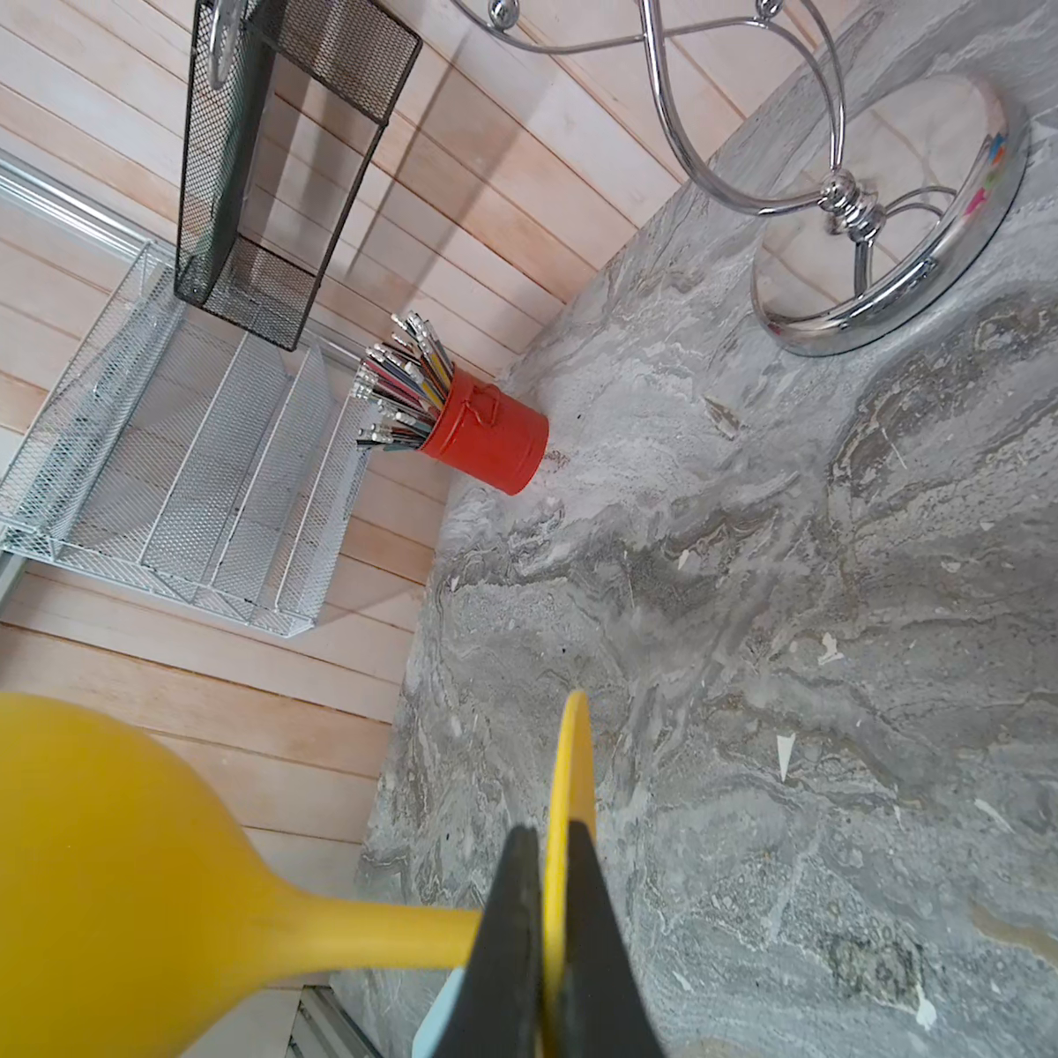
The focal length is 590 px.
Quick check: width of the red pencil cup in m?
Answer: 0.110 metres
how far between the red pencil cup near (488, 438) and the rack near (182, 475)
(Unit: m)
Answer: 0.335 metres
